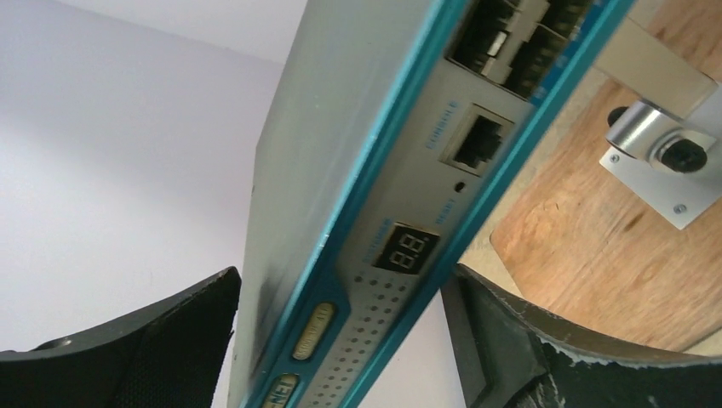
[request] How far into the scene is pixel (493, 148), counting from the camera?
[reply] 9.3 cm from the camera.
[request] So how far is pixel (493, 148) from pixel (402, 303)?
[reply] The distance is about 5.4 cm.
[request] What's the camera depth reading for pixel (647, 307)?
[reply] Depth: 30.7 cm.
